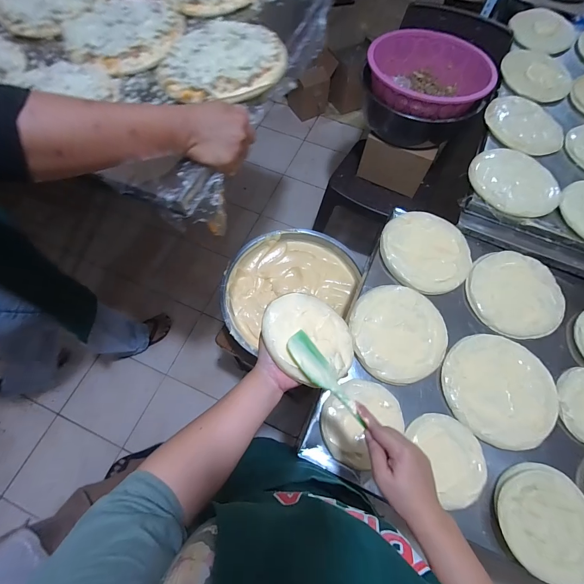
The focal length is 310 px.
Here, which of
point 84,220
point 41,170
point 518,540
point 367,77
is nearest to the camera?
point 41,170

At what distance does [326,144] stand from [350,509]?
71.36 inches

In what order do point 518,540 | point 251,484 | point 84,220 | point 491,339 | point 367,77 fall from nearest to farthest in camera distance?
point 251,484, point 518,540, point 491,339, point 367,77, point 84,220

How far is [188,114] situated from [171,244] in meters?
1.246

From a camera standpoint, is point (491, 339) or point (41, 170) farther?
point (491, 339)

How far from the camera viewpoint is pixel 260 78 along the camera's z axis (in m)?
0.457

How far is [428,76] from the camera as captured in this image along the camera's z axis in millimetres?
1019

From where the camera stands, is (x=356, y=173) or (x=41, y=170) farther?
(x=356, y=173)

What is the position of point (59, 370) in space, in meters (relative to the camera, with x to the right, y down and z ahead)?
(-0.927, 0.311, 1.217)

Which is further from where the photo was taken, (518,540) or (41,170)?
(518,540)

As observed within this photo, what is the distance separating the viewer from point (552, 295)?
2.154 ft

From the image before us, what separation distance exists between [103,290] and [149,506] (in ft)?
4.458

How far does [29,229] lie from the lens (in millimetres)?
1361

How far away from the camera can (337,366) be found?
1.478 ft

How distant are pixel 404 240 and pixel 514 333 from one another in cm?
29.6

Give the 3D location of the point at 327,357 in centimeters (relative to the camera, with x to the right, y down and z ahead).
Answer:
(5.1, 9.5, 44.6)

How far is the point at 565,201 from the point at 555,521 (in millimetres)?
636

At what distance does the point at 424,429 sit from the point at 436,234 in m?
0.416

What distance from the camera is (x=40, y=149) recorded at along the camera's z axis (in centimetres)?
30.7

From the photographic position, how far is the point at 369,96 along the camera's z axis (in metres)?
0.960

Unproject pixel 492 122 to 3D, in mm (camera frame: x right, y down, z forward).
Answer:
(520, -440, 800)

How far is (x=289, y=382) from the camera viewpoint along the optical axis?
1.386ft

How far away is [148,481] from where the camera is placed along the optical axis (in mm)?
310
